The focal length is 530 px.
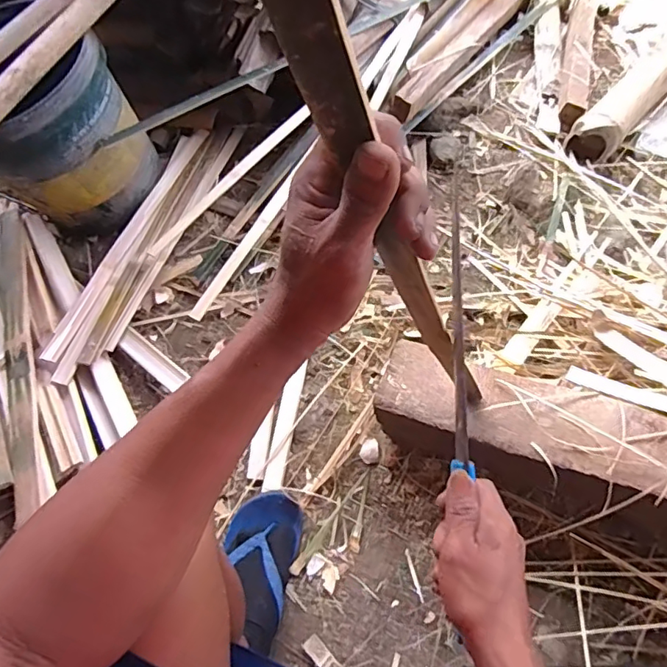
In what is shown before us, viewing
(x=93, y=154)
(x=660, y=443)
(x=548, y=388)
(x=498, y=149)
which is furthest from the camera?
(x=498, y=149)

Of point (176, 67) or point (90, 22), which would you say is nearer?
point (90, 22)

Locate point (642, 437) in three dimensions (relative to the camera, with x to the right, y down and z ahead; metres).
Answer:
(0.358, 0.118, 0.617)

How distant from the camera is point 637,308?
0.81m

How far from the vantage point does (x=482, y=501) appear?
0.42m

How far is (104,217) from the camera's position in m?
1.02

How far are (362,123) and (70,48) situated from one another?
796mm

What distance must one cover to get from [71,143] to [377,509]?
29.89 inches

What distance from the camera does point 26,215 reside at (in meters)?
0.99

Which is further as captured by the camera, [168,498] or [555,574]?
[555,574]

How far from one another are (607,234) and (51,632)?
3.067 feet

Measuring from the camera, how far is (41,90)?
30.46 inches

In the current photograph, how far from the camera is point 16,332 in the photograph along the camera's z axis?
33.61 inches

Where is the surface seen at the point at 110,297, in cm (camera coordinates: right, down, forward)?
(-38.9, -6.6, 91.6)

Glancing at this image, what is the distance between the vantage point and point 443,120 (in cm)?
111.2

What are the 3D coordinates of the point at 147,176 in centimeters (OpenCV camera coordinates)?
(-38.5, -32.8, 107.0)

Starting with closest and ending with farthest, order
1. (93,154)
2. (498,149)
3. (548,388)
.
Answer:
(548,388)
(93,154)
(498,149)

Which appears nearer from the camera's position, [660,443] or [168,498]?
[168,498]

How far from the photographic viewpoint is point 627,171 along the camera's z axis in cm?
103.6

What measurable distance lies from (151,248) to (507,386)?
0.67 m

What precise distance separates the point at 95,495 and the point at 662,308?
818 mm

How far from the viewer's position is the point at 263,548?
0.73m

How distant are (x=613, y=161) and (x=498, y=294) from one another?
17.56 inches
